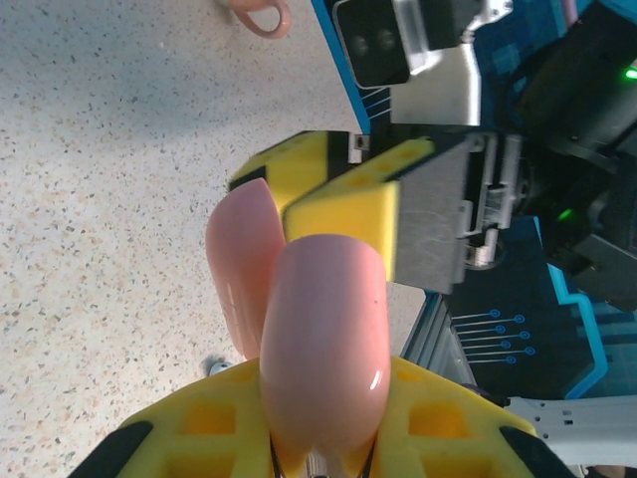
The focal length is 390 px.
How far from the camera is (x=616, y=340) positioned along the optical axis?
0.661m

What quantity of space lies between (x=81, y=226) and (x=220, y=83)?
212mm

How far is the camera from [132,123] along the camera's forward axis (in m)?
0.301

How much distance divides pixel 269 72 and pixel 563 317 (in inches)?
25.15

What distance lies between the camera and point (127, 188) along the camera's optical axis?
11.25 inches

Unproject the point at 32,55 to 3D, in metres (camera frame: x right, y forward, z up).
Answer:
(-0.188, 0.252, 0.120)

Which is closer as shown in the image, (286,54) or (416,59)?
(416,59)

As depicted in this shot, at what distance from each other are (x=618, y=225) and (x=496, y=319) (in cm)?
58.1

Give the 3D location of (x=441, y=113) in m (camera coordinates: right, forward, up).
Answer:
(0.060, 0.188, 0.061)

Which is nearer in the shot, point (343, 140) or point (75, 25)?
point (343, 140)

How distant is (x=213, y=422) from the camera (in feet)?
0.216

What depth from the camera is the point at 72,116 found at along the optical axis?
0.264 m

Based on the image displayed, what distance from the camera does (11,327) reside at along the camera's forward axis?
0.694 ft

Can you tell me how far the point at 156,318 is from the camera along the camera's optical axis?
281 millimetres

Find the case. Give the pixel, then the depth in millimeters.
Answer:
(323, 339), 54 millimeters

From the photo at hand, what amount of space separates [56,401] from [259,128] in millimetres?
309

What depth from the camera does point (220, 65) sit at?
0.397 m

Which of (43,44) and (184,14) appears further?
(184,14)
